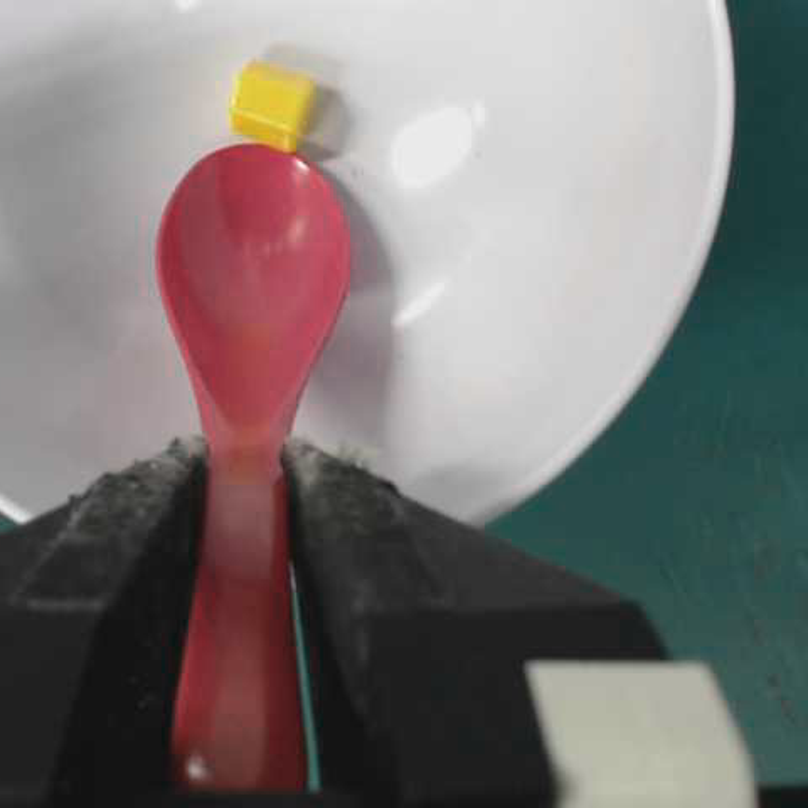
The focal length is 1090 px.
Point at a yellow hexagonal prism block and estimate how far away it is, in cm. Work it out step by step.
Pixel: (273, 103)
Opposite edges: (230, 91), (311, 119)
Apparent size = sqrt((311 - 230)**2 + (119 - 91)**2) = 86 px
True size ~ 1.7 cm
Distance = focal length * true size / apparent size = 1090 * 1.7 / 86 = 21.5 cm
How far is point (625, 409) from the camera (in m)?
0.237
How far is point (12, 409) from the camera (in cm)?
19.8
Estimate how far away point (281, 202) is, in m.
0.203
